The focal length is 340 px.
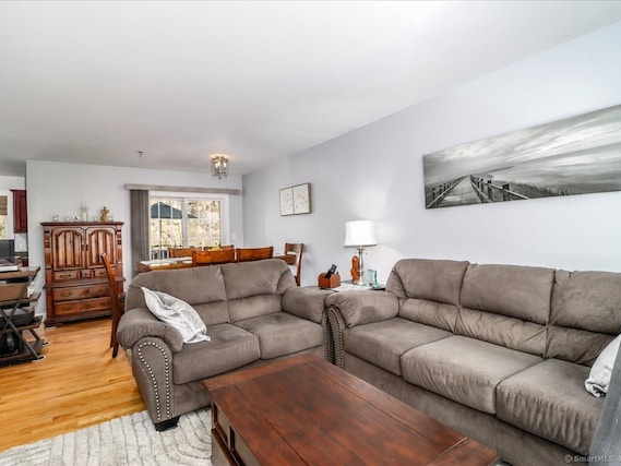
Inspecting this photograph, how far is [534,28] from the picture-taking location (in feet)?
6.99

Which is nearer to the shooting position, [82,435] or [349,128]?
[82,435]

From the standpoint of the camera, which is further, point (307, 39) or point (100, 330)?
point (100, 330)

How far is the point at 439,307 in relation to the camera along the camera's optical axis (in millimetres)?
2716

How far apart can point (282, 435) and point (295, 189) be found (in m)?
4.20

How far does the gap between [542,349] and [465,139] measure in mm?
1759

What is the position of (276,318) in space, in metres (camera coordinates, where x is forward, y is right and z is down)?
(3.15, -0.31, 0.78)

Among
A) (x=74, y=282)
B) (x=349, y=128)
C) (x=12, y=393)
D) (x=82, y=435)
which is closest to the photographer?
(x=82, y=435)

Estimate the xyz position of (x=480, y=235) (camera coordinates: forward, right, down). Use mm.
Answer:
(2875, 1429, 18)

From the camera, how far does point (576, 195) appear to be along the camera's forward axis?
228 centimetres

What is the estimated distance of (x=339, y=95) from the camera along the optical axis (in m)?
3.10

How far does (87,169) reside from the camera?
559cm

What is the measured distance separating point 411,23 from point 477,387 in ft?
6.79

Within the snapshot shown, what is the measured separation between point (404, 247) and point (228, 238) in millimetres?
4253

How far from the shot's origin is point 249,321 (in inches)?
121

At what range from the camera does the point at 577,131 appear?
88.4 inches

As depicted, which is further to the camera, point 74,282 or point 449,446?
point 74,282

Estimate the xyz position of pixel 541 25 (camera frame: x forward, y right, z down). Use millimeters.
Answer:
(2094, 1417, -1269)

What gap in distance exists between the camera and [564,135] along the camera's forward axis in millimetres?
2308

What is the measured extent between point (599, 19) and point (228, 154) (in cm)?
432

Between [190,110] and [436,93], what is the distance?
231 cm

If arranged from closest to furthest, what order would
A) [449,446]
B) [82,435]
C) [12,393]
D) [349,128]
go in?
1. [449,446]
2. [82,435]
3. [12,393]
4. [349,128]

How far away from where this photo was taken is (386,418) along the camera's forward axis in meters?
1.42
